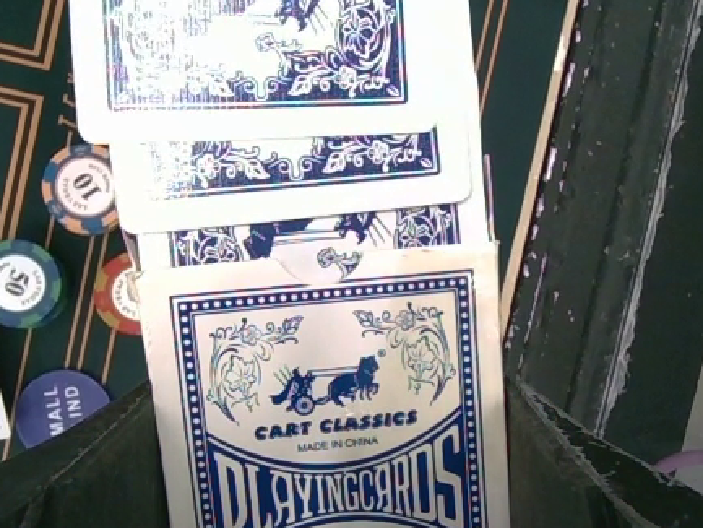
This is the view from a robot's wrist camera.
The actual distance between the dark blue SMALL BLIND disc near (60, 403) and the card box near (328, 481) is close to 26 centimeters.
The card box near (328, 481) has a depth from the camera of 13 centimeters.
The estimated depth of the spot at pixel (104, 489) from the camera is 10 centimeters.
The dark blue SMALL BLIND disc near (60, 403) lies at roughly 35 centimeters from the camera.
Looking through the camera, the spot at pixel (663, 228) is about 37 centimeters away.
The spot at pixel (379, 38) has a depth from the camera of 12 centimeters.
